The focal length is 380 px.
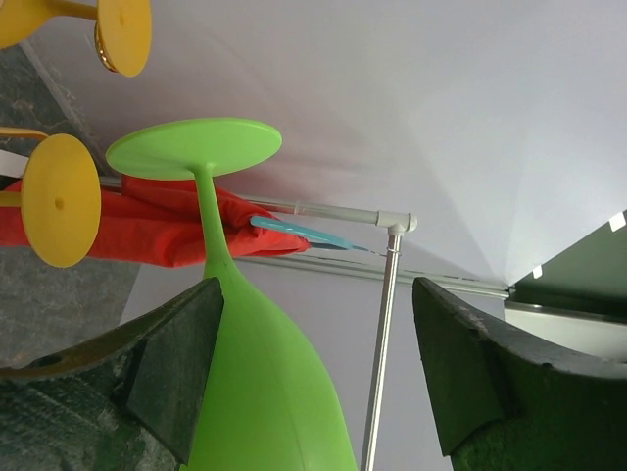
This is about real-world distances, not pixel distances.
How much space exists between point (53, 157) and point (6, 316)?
0.462 metres

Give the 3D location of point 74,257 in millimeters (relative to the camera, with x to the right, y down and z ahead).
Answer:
(-146, 14, 225)

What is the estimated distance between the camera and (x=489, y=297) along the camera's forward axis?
101.0cm

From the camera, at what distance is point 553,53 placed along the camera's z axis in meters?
0.421

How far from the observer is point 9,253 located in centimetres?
51.1

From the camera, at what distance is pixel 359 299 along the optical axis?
0.980 meters

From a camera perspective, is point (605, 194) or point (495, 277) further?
point (495, 277)

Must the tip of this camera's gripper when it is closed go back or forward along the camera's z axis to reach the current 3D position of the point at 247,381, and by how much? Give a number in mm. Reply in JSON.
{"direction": "back", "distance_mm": 20}

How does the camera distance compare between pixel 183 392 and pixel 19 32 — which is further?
pixel 19 32

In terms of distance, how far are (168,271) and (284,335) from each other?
35.46 inches

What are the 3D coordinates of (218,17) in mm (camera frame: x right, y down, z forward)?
(-114, -246, 428)

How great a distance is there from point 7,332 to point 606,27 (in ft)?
2.704

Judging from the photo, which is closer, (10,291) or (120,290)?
(10,291)

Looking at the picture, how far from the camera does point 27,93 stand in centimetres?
50.4

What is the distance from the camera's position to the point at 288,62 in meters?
0.470

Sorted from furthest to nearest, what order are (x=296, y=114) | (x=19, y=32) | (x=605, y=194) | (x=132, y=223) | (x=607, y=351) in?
1. (x=607, y=351)
2. (x=605, y=194)
3. (x=296, y=114)
4. (x=132, y=223)
5. (x=19, y=32)

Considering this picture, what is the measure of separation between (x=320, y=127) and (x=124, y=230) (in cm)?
29.8

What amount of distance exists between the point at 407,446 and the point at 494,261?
1.542 feet

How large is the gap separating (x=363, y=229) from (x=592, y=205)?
416mm

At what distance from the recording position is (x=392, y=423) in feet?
2.877

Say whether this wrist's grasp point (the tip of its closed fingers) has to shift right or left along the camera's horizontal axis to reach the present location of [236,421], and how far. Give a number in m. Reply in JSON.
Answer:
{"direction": "left", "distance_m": 0.024}

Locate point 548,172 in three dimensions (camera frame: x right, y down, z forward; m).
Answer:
(0.360, -0.098, 0.596)

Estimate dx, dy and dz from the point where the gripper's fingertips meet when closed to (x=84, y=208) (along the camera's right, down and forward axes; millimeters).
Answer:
(-144, -36, 87)

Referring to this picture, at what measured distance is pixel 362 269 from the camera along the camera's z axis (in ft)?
3.297

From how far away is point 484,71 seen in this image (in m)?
0.451

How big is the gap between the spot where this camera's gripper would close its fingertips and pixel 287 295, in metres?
0.833

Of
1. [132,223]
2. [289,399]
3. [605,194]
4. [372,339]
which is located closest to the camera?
[289,399]
